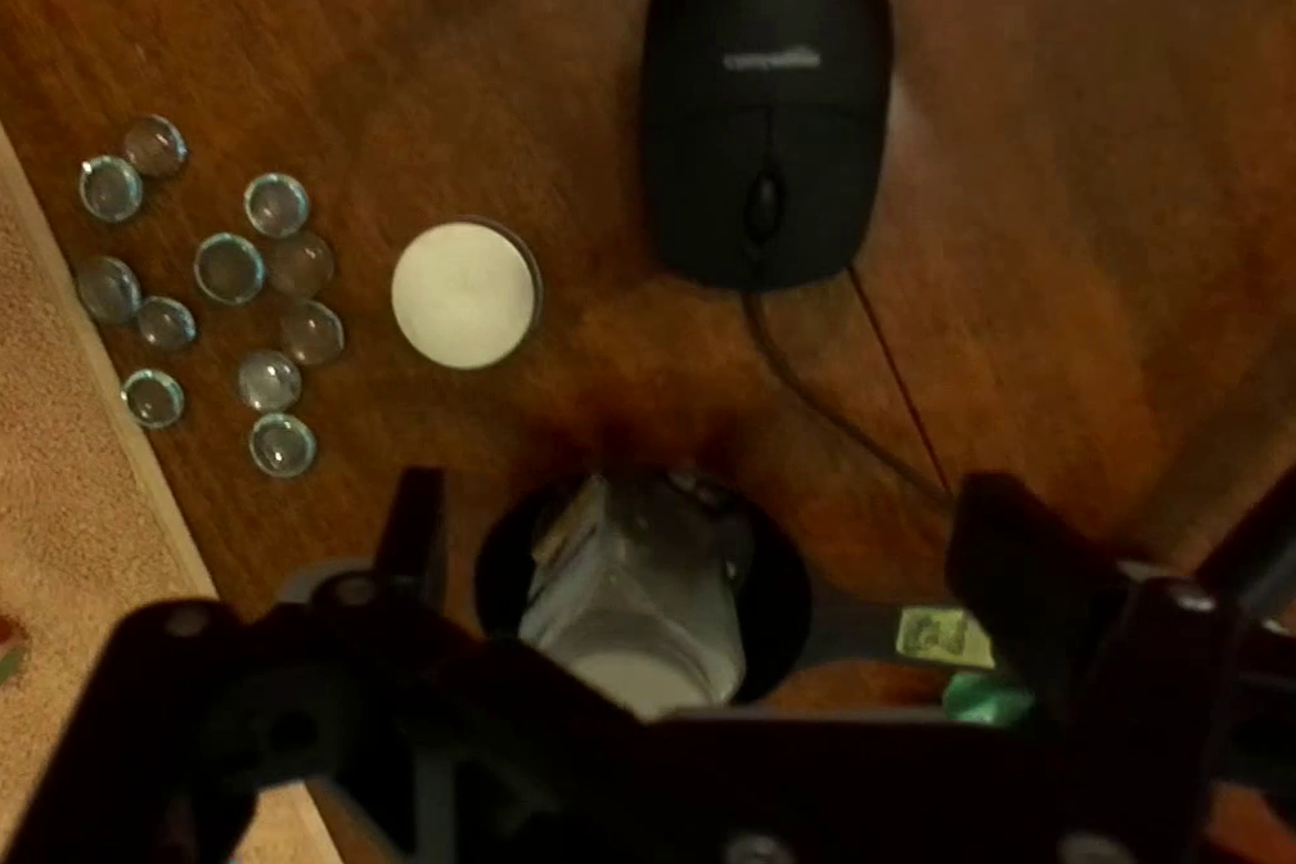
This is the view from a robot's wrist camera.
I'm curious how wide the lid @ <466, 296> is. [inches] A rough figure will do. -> 2 inches
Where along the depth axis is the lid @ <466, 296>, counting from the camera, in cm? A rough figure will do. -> 28 centimetres
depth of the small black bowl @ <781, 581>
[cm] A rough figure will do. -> 27 centimetres
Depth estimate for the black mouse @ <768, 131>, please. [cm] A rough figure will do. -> 23 centimetres
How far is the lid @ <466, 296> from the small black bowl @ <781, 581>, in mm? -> 123 millimetres
